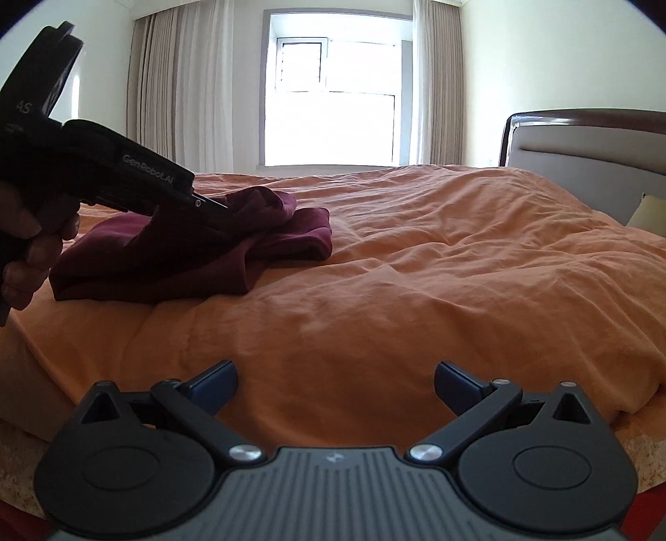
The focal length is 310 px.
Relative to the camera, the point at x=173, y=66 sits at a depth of 207.8 centimeters.
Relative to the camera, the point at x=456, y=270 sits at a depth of 27.3 centimeters.
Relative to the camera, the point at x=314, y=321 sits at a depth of 18.9 centimeters.
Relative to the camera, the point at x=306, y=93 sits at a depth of 294.6 centimeters.
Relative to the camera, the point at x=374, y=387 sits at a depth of 16.1 centimeters.
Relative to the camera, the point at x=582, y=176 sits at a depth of 95.7 centimeters.
